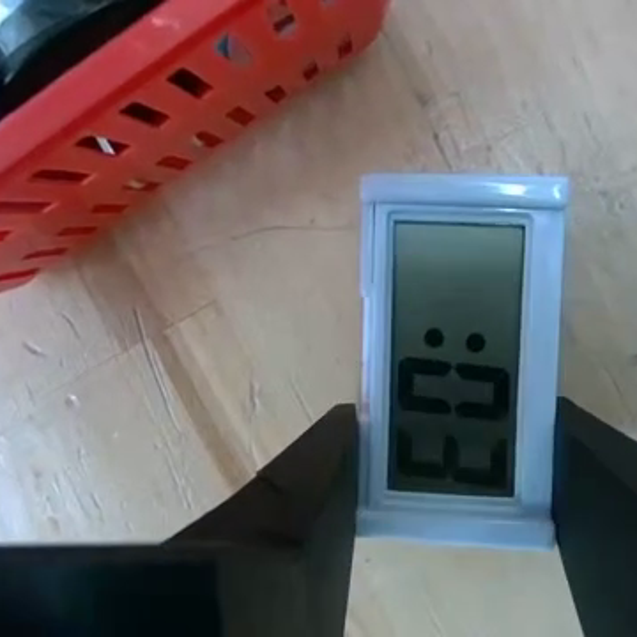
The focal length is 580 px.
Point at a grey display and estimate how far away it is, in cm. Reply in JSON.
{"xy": [459, 262], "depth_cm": 8.4}
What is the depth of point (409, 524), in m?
0.09
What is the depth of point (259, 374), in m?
0.15
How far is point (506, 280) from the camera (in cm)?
8.4
